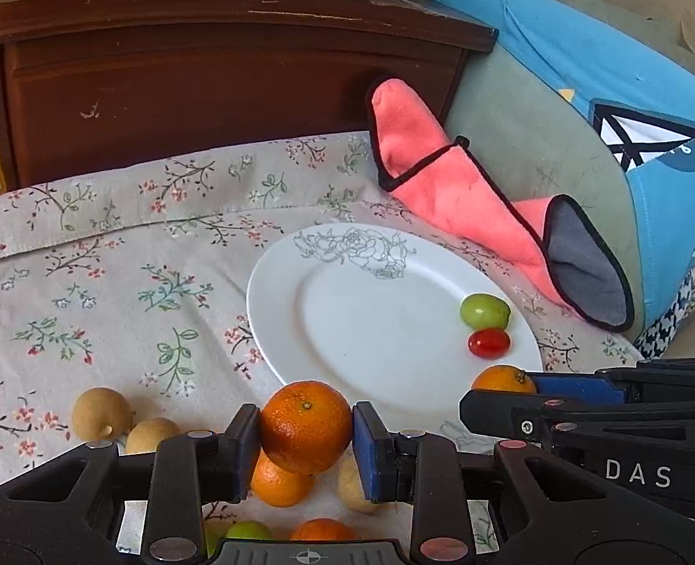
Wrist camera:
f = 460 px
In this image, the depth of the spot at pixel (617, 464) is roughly 104 millimetres.
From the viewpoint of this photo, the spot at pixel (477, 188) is 435 millimetres away.
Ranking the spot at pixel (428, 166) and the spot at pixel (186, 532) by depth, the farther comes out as the spot at pixel (428, 166).
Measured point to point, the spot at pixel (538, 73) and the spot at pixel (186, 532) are 483 millimetres apart.
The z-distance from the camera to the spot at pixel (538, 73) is 409 millimetres.
